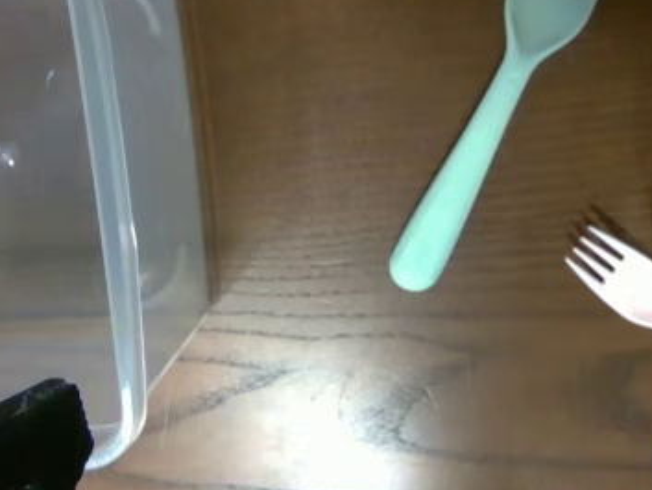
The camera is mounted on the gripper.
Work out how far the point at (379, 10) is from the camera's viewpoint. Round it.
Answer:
24 cm
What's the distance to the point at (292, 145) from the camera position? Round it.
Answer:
26 cm
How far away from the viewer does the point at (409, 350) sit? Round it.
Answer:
27 cm
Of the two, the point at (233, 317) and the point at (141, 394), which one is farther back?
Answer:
the point at (233, 317)
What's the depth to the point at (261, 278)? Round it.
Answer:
27 cm
